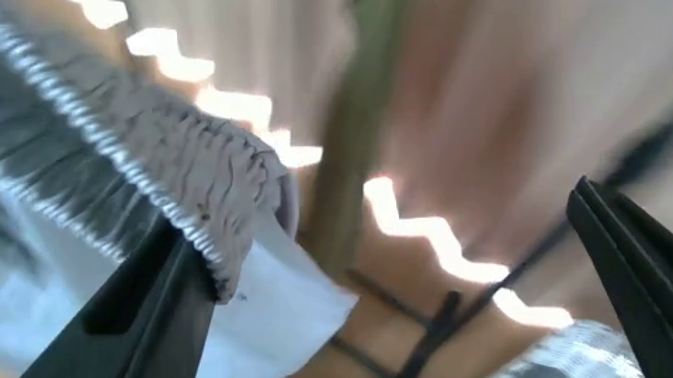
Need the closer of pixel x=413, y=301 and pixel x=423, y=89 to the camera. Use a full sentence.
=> Comparing pixel x=413, y=301 and pixel x=423, y=89, the smaller distance from the camera belongs to pixel x=423, y=89.
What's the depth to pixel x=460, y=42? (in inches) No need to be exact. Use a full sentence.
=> The distance from the camera to pixel x=460, y=42 comes out to 24 inches.
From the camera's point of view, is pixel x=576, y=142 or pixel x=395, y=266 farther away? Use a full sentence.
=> Of the pair pixel x=395, y=266 and pixel x=576, y=142, the one farther out is pixel x=395, y=266.
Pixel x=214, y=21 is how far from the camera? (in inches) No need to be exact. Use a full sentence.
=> The estimated depth of pixel x=214, y=21 from the camera is 34 inches.
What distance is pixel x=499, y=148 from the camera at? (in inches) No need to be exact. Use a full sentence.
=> The camera is separated from pixel x=499, y=148 by 28 inches.
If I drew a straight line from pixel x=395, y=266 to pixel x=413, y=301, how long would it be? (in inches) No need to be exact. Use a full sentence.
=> In the real scene, pixel x=395, y=266 and pixel x=413, y=301 are separated by 4 inches, point to point.
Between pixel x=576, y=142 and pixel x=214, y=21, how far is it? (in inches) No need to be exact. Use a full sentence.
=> The vector from pixel x=214, y=21 to pixel x=576, y=142 has a length of 26 inches.
